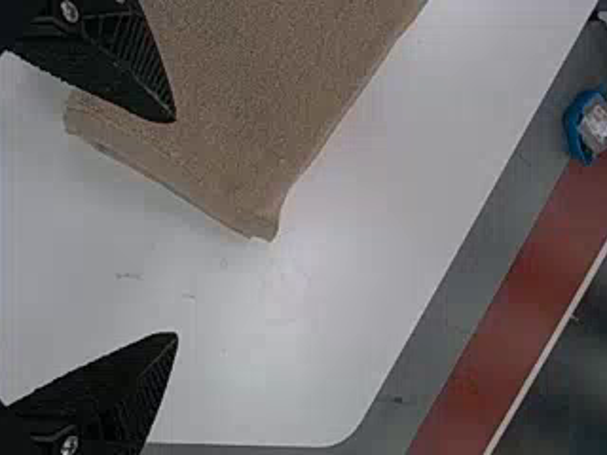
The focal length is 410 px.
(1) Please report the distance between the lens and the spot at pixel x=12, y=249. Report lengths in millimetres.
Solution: 263 millimetres
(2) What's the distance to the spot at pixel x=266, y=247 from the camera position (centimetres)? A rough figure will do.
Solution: 34 centimetres
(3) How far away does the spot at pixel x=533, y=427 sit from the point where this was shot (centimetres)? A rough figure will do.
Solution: 280 centimetres
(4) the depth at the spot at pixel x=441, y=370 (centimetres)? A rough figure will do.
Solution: 198 centimetres
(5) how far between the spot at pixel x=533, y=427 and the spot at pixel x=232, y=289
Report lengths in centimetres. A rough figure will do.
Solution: 330 centimetres
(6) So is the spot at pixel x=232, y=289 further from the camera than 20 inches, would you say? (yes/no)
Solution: no
